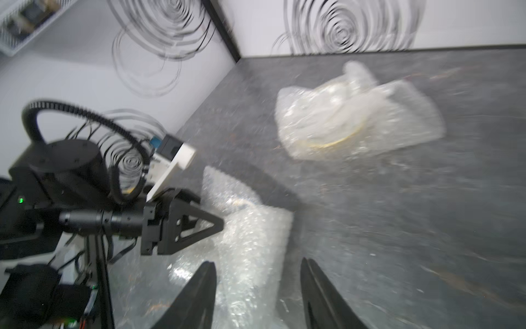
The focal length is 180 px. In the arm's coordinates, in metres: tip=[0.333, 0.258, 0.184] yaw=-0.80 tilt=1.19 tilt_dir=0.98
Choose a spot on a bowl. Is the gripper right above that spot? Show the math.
Bowl: at (335, 141)
Going straight down, the gripper lands at: (325, 299)
Offset right in the image ≈ 0.061 m
Offset up in the image ≈ 0.163 m
Image right, in the arm's axes = (cos(yaw), sin(yaw)) = (cos(-0.80), sin(-0.80)) = (0.697, -0.717)
Image up, in the arm's axes = (-sin(yaw), cos(yaw)) = (0.717, 0.697)
Move = offset right × image right + offset up × image up = 0.061 × (0.697, -0.717) + 0.163 × (0.717, 0.697) = (0.159, 0.070) m
Target = tip + move = (0.333, 0.258) + (0.159, 0.070) = (0.492, 0.328) m
Length of the move = √(0.159² + 0.070²) = 0.174 m
Lined up (within 0.02 m)? 0.174 ≥ 0.02, so no
